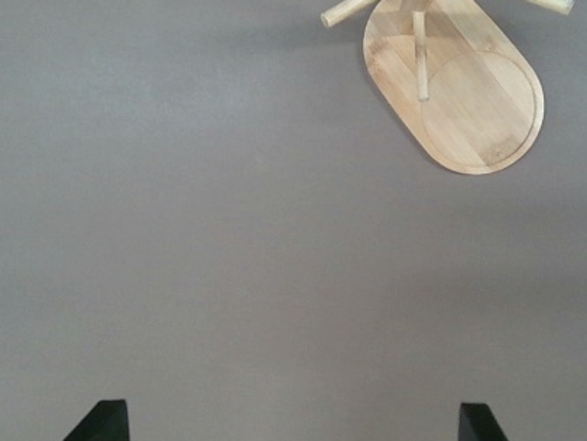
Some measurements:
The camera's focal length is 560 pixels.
the spot at column 263, row 191 z distance from camera (mm) = 623
the spot at column 194, row 70 z-depth (mm) = 611
camera-to-spot at column 571, row 159 distance (mm) = 583
the spot at column 421, row 305 depth (from camera) (mm) = 624
the spot at column 149, row 123 depth (mm) = 625
